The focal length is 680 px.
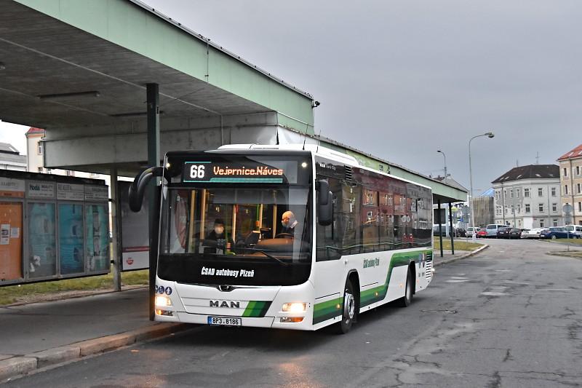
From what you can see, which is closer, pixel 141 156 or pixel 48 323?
pixel 48 323

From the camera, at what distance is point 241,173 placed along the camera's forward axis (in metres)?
10.1

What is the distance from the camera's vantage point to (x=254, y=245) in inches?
390

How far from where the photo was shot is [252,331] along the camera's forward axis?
11.8 metres

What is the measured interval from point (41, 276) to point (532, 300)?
1235cm

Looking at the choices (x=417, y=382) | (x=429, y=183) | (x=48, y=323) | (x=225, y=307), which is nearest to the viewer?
(x=417, y=382)

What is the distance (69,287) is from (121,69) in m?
9.45

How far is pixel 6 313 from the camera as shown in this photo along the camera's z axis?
13.5m

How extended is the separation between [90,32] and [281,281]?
4630 millimetres

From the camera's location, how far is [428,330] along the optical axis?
1209 centimetres

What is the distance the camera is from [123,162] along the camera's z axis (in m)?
18.6

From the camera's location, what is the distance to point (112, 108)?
1627 centimetres

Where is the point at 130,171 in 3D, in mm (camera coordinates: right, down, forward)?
(-5490, -772, 23250)

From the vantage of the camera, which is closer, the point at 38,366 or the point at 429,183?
the point at 38,366

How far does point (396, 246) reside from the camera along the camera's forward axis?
15.0 m

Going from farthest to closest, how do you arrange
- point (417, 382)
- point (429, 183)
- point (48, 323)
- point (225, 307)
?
1. point (429, 183)
2. point (48, 323)
3. point (225, 307)
4. point (417, 382)

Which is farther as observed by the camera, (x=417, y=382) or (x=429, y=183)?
(x=429, y=183)

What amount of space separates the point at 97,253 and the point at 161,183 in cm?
877

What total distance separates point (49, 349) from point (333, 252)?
437 centimetres

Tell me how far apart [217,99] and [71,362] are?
7.84 metres

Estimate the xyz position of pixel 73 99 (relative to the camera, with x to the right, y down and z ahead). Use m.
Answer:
(-4.83, -2.10, 15.09)

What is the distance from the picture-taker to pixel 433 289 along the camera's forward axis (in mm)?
21469

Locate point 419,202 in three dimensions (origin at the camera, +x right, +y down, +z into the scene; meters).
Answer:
(3.37, 0.21, 17.83)
